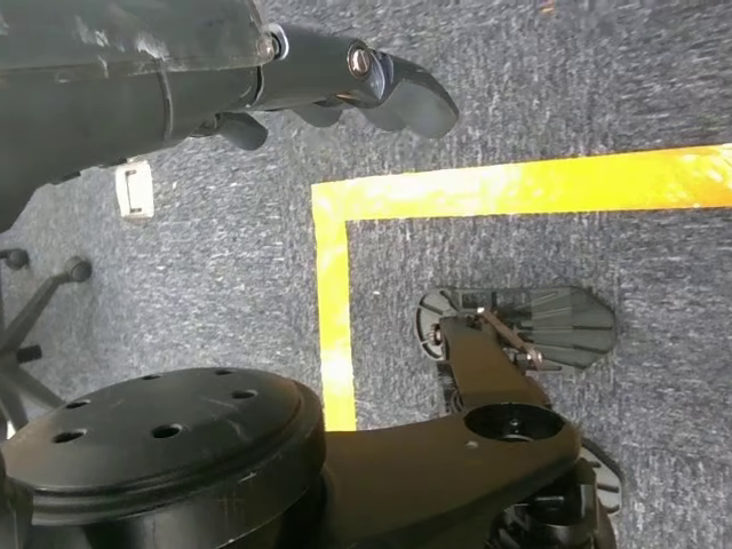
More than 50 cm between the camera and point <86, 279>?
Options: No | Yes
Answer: Yes
